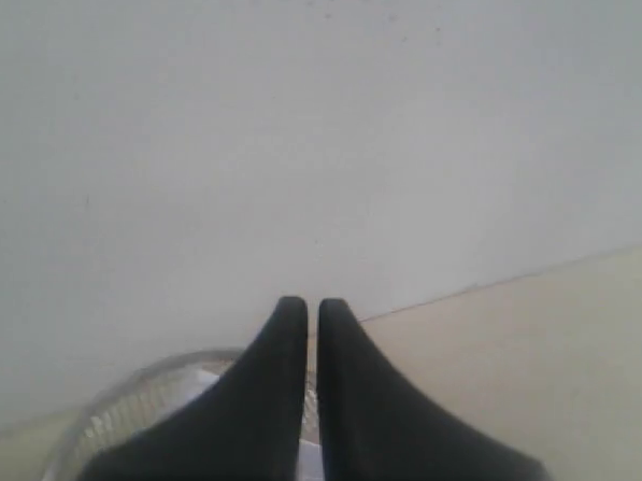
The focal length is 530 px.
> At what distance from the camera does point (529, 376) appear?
About 0.452 meters
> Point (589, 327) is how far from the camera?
About 0.501 meters
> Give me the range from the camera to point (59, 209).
About 0.270 meters
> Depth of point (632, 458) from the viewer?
About 0.406 meters
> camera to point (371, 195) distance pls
About 0.354 meters
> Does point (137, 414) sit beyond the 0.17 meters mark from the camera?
Yes
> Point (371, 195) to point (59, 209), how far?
About 0.187 meters
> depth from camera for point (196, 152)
About 0.276 meters
